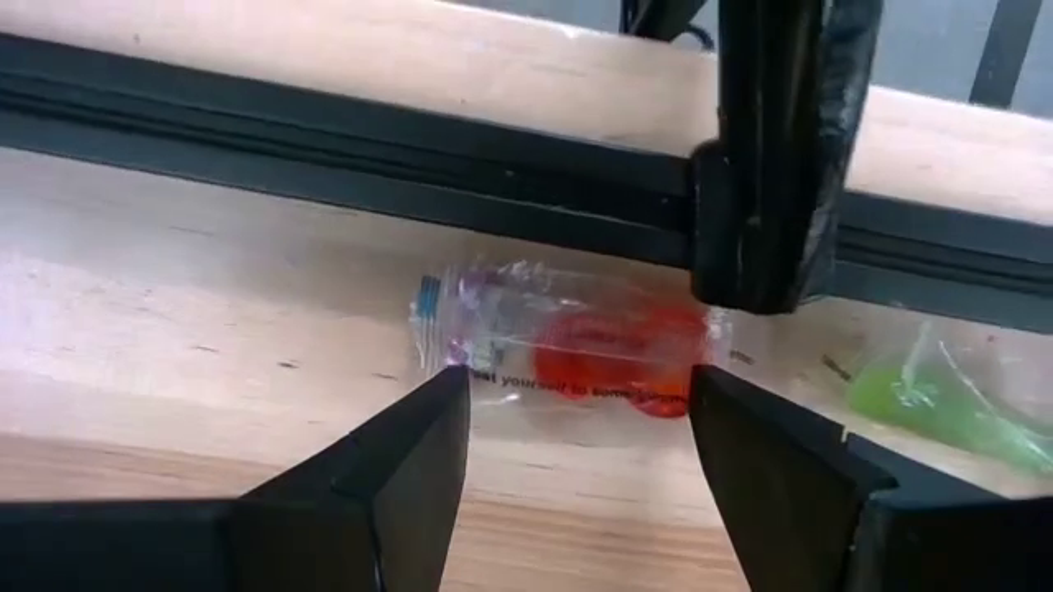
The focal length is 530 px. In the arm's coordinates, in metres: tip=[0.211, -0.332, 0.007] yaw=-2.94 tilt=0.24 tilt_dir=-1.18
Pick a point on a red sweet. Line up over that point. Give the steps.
Red sweet: at (566, 349)
Going straight down, the gripper lands at: (585, 372)
Gap right in the picture ≈ -0.004 m
Gap up in the picture ≈ 0.005 m
Picture right, in the arm's axes = (cos(yaw), sin(yaw)) = (cos(-2.94), sin(-2.94)) = (-0.980, -0.200)
Picture up, in the arm's axes = (-sin(yaw), cos(yaw)) = (0.200, -0.980)
Move = gap right * picture right + gap up * picture up = -0.004 * (-0.980, -0.200) + 0.005 * (0.200, -0.980) = (0.005, -0.004) m
Goal = tip + move = (0.211, -0.332) + (0.005, -0.004) = (0.216, -0.336) m
Distance to move = sqrt(0.005^2 + (-0.004)^2) = 0.006 m
Lined up to begin with (within 0.02 m)? 0.006 < 0.02, so yes
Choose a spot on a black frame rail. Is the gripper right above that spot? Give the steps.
Black frame rail: at (329, 157)
Going straight down, the gripper lands at: (585, 372)
Gap right in the picture ≈ -0.050 m
Gap up in the picture ≈ 0.046 m
Picture right, in the arm's axes = (cos(yaw), sin(yaw)) = (cos(-2.94), sin(-2.94)) = (-0.980, -0.200)
Picture up, in the arm's axes = (-sin(yaw), cos(yaw)) = (0.200, -0.980)
Move = gap right * picture right + gap up * picture up = -0.050 * (-0.980, -0.200) + 0.046 * (0.200, -0.980) = (0.058, -0.035) m
Goal = tip + move = (0.211, -0.332) + (0.058, -0.035) = (0.269, -0.367) m
Distance to move = sqrt(0.058^2 + (-0.035)^2) = 0.068 m
Lined up (within 0.02 m)? 0.068 >= 0.02, so no
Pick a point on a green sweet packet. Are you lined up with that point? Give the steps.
Green sweet packet: at (922, 403)
Going straight down, the gripper lands at: (585, 372)
Gap right in the picture ≈ 0.078 m
Gap up in the picture ≈ -0.008 m
Picture right, in the arm's axes = (cos(yaw), sin(yaw)) = (cos(-2.94), sin(-2.94)) = (-0.980, -0.200)
Picture up, in the arm's axes = (-sin(yaw), cos(yaw)) = (0.200, -0.980)
Move = gap right * picture right + gap up * picture up = 0.078 * (-0.980, -0.200) + (-0.008) * (0.200, -0.980) = (-0.078, -0.008) m
Goal = tip + move = (0.211, -0.332) + (-0.078, -0.008) = (0.133, -0.340) m
Distance to move = sqrt((-0.078)^2 + (-0.008)^2) = 0.078 m
Lined up (within 0.02 m)? 0.078 >= 0.02, so no
